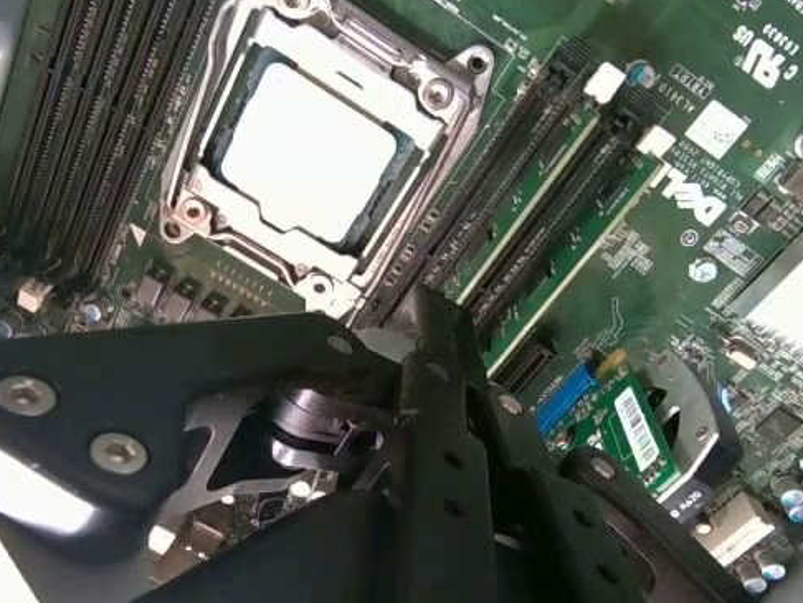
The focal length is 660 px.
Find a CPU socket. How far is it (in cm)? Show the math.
Location: (327, 129)
Edges: (265, 271), (370, 16)
Span in pixels = √((370 − 265)² + (271 − 16)²) = 276 px
Actual span ≈ 8.2 cm
Distance from the camera = focal length × actual span / span in pixels = 660 × 8.2 / 276 = 19.6 cm
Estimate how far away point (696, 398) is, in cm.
16.9
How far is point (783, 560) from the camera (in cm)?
24.9
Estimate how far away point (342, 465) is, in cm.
11.5
